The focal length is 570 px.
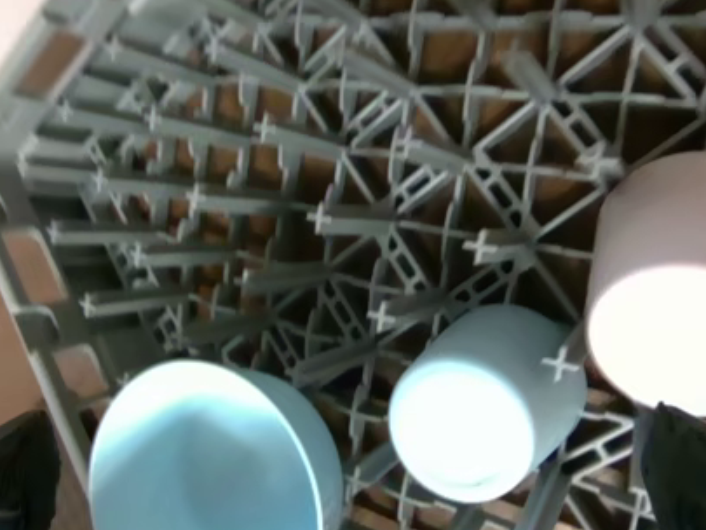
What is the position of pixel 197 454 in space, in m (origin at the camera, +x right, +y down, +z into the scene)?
(-0.077, 0.094, 0.284)

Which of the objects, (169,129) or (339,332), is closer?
(169,129)

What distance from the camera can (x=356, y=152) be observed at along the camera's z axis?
330mm

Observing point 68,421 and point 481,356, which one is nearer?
point 481,356

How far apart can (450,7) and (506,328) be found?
177 millimetres

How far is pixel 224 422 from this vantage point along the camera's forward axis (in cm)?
27.4

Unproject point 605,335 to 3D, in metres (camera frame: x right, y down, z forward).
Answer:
(0.084, 0.023, 0.188)

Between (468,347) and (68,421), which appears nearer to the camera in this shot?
(468,347)

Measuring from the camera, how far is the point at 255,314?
0.356 m

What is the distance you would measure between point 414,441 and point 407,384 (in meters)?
0.022

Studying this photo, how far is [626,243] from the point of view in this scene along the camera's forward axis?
194 millimetres

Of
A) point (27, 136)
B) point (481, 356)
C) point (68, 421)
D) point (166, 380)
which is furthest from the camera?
point (27, 136)

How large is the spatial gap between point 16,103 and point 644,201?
0.386 meters

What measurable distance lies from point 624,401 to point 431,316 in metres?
0.104

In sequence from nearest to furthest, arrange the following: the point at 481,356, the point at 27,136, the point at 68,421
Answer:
the point at 481,356
the point at 68,421
the point at 27,136

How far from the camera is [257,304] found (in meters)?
0.377

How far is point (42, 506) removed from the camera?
0.086m

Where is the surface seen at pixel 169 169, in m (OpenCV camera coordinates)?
(-0.133, -0.069, 0.412)

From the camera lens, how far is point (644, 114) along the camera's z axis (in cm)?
26.1

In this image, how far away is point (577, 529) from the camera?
0.936 feet

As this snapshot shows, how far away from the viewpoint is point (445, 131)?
304 mm

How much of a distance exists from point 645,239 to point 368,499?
24.4 cm

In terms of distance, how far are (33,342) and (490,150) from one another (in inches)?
11.75
